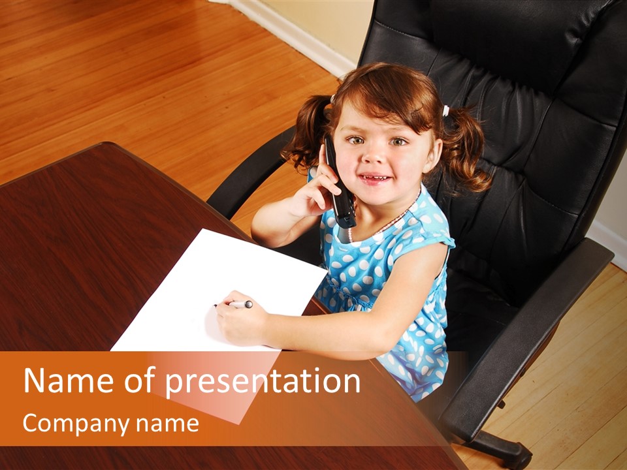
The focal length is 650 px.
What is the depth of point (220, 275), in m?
0.970
